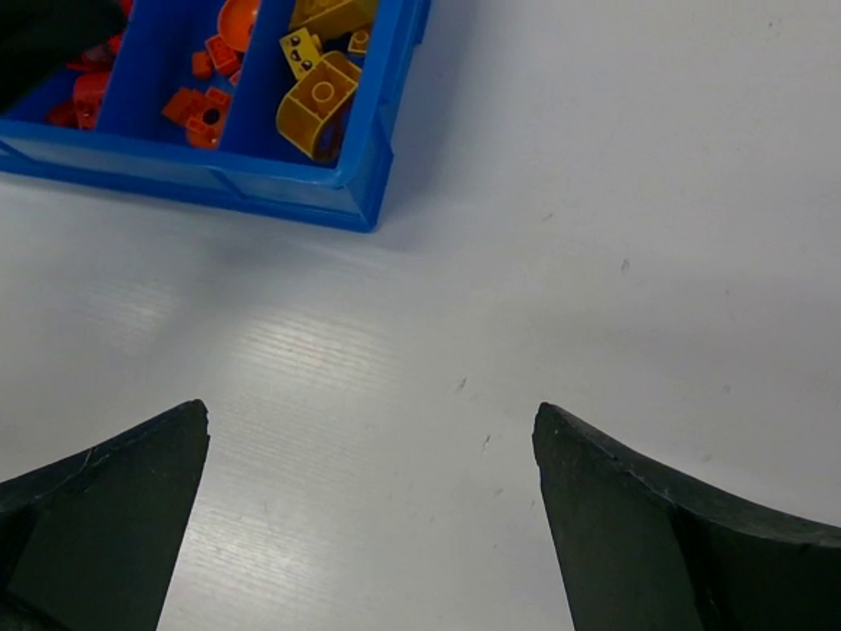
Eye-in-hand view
Prompt: How far ahead of your fingertips is the tray near (203, 171), counting only the way the gripper faces?
A) 0.385 m
B) 0.203 m
Response: B

Prompt: Exercise: find the lateral displacement from the fingertips to the tray near (203, 171).
A) right by 0.102 m
B) left by 0.102 m
Response: B

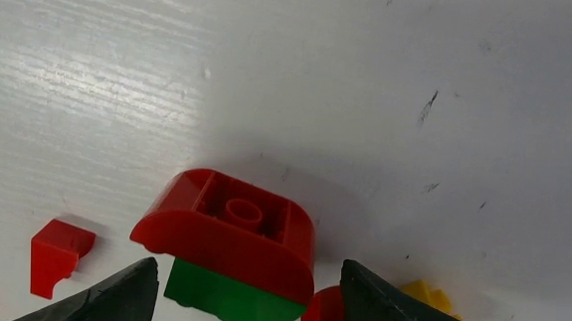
Prompt: Exercise: find the lateral displacement from the fingertips to the red-on-green lego near (234, 227).
Response: left by 0.003 m

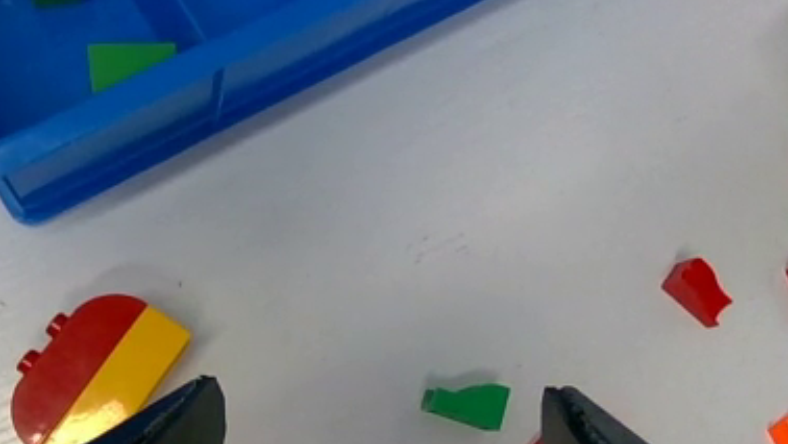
Prompt: Exercise: find the lateral displacement from the fingertips to the green wedge.
A) left by 0.029 m
B) right by 0.029 m
Response: B

